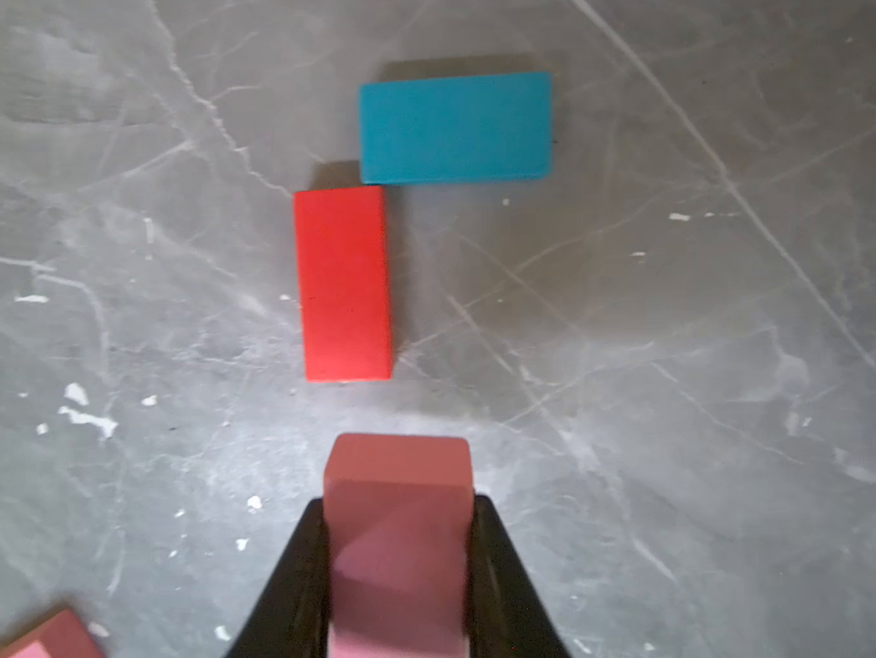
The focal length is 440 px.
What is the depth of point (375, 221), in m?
0.143
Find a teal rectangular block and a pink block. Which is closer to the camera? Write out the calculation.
Teal rectangular block: at (456, 129), depth ≈ 13.9 cm
Pink block: at (400, 492), depth ≈ 8.2 cm
Compare the depths: 8.2 < 13.9
Closer to the camera: pink block
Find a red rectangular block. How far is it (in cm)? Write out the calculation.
Location: (340, 217)
Edge pixels: (300, 288), (388, 282)
Size in the image = sqrt((388 - 300)^2 + (288 - 282)^2) = 88 px
Real size ≈ 3.0 cm
Distance from the camera = focal length * real size / size in the image = 440 * 3.0 / 88 = 15.0 cm
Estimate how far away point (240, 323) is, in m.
0.167
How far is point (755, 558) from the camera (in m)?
0.158
